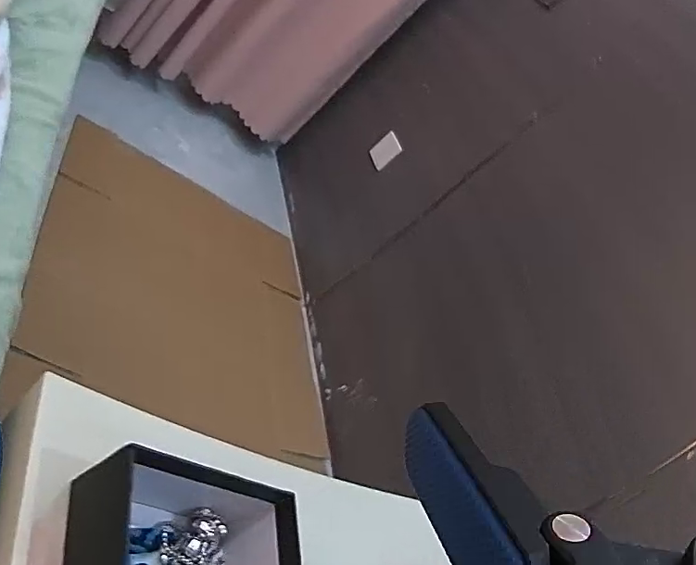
> How far is the spot at pixel (x=351, y=458) from where the picture was taken? Tell me briefly.
Measured from the camera, the spot at pixel (x=351, y=458) is 113.4 cm away.
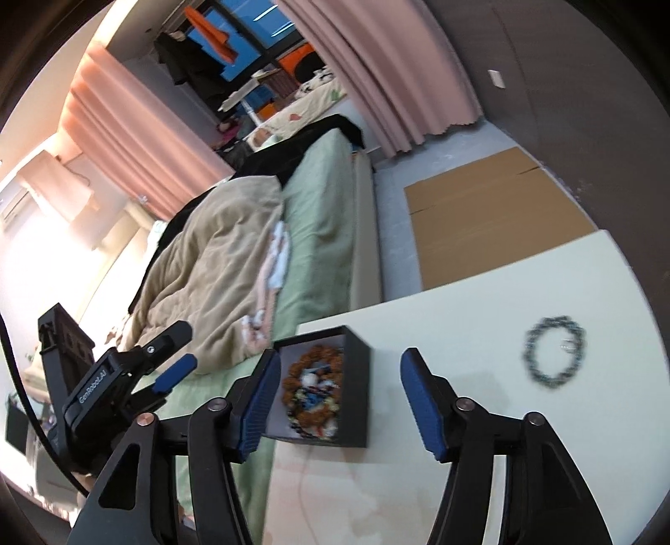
> How far is the spot at pixel (x=321, y=462) from where the picture was taken? Tell me briefly.
Measured from the camera, the spot at pixel (x=321, y=462) is 23.3 cm away.
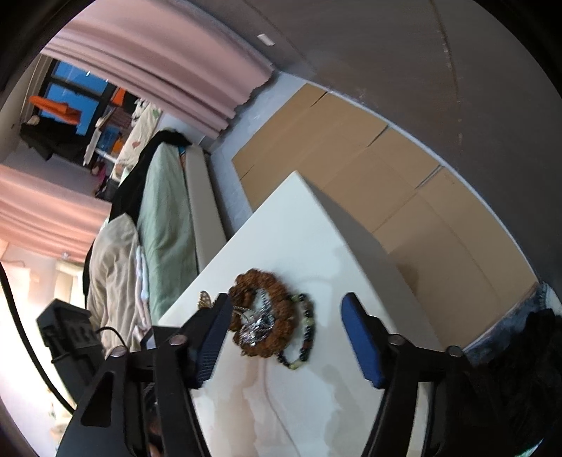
> How far is the spot at pixel (x=329, y=226) from where the picture was taken? Tell me briefly.
Measured from the camera, the spot at pixel (x=329, y=226) is 19.8 cm away.
